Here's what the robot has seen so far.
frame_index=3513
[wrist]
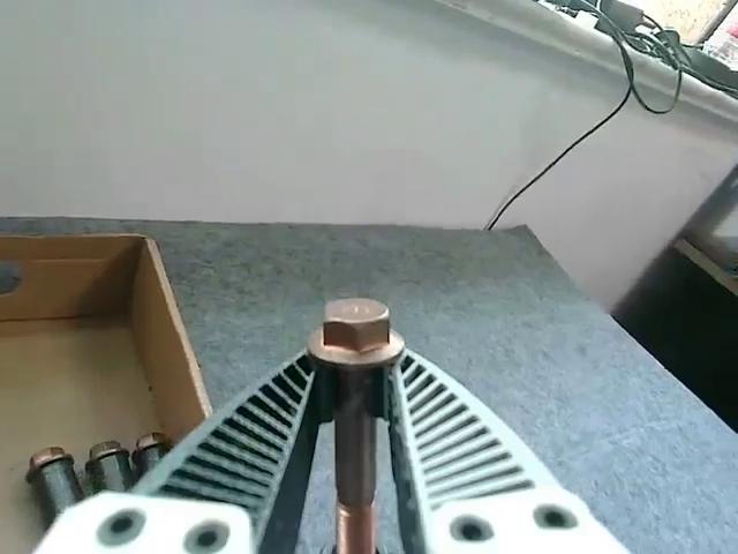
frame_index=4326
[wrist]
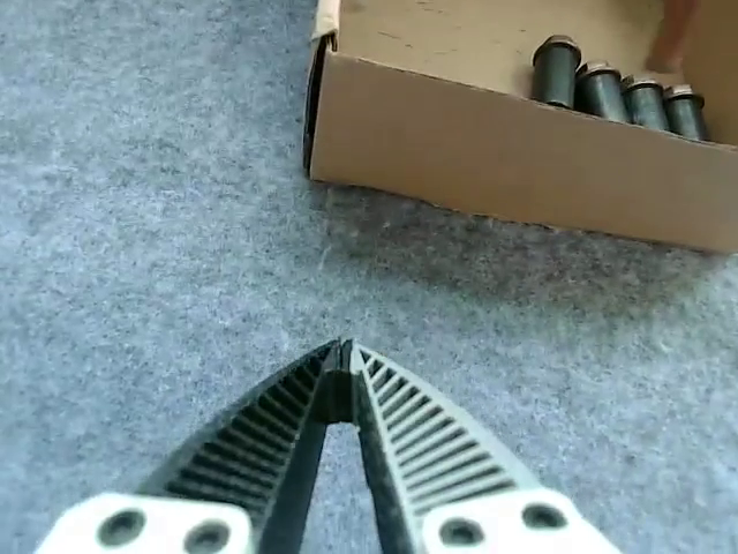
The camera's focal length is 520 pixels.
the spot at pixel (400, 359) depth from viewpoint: 17.4 cm
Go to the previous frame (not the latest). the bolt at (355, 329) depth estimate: 10.6 cm
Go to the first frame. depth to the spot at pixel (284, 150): 45.5 cm
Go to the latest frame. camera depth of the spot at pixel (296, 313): 17.4 cm
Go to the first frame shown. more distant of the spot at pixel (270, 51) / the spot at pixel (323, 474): the spot at pixel (270, 51)
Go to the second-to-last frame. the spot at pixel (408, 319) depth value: 47.7 cm
